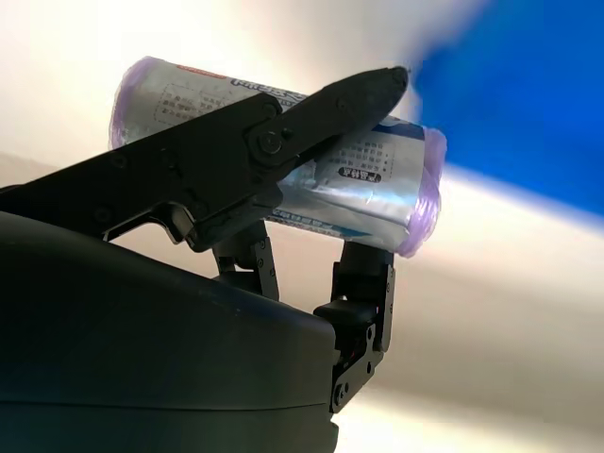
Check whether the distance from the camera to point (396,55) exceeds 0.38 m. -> no
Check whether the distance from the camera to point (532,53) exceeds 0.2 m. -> yes
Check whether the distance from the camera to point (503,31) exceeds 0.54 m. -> no
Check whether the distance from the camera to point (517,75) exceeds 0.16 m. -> yes
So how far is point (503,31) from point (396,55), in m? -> 0.070
